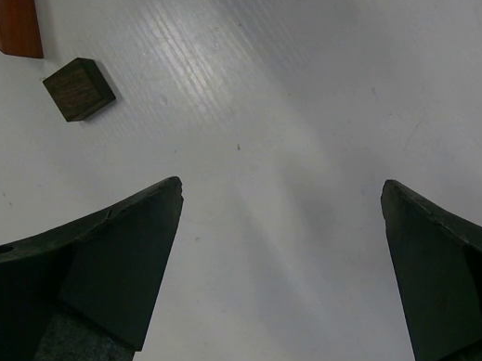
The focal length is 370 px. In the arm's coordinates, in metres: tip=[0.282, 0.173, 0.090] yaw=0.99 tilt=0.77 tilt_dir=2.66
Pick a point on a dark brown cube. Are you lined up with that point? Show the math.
Dark brown cube: at (78, 88)
Where the gripper would land if lowered straight down: (299, 156)
Error right in the picture ~ -0.134 m
Error up in the picture ~ 0.044 m
Picture right, in the arm's axes = (cos(yaw), sin(yaw)) = (cos(0.99), sin(0.99)) = (0.549, 0.836)
Picture up, in the arm's axes = (-sin(yaw), cos(yaw)) = (-0.836, 0.549)
Move = error right * picture right + error up * picture up = -0.134 * (0.549, 0.836) + 0.044 * (-0.836, 0.549) = (-0.110, -0.088) m
Target = tip + move = (0.282, 0.173) + (-0.110, -0.088) = (0.172, 0.085) m
Length of the move = sqrt((-0.110)**2 + (-0.088)**2) = 0.141 m
Lined up (within 0.02 m)? 0.141 >= 0.02, so no
